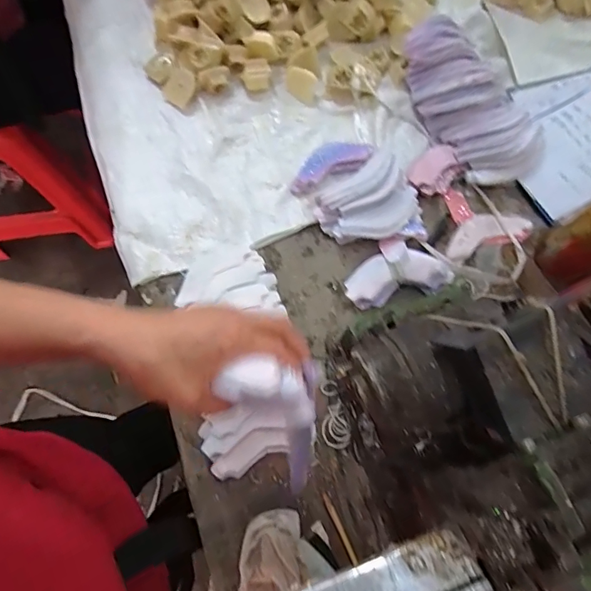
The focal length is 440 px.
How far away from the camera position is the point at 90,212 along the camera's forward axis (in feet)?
3.728

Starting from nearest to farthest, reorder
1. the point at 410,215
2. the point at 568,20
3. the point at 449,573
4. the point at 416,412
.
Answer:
the point at 449,573 → the point at 416,412 → the point at 410,215 → the point at 568,20

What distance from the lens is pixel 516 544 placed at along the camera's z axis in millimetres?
286

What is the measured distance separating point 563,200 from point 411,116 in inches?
9.40

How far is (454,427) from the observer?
0.433m

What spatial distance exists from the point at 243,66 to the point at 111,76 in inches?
7.99

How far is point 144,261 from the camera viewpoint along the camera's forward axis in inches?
21.93

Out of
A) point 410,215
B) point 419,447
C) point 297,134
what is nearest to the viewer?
point 419,447

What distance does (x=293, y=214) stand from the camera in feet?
1.919

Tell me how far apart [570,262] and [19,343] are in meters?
0.572

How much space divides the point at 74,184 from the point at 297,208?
28.42 inches

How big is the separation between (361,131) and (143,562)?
0.581m

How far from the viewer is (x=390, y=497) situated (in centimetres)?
48.2

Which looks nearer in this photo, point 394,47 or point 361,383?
point 361,383

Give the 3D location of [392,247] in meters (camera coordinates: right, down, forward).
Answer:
(0.125, -0.062, 0.562)

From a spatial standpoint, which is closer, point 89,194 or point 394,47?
point 394,47

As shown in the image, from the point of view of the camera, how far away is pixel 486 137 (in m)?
0.587

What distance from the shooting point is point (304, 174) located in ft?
1.943

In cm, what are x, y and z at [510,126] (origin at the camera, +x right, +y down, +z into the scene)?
(29.0, -22.8, 58.7)

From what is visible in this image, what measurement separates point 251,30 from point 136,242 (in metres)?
0.355

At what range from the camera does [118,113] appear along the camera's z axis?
24.81 inches

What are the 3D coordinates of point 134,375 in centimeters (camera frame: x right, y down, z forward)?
(-10.1, 5.0, 27.5)

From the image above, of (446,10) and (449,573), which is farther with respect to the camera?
(446,10)
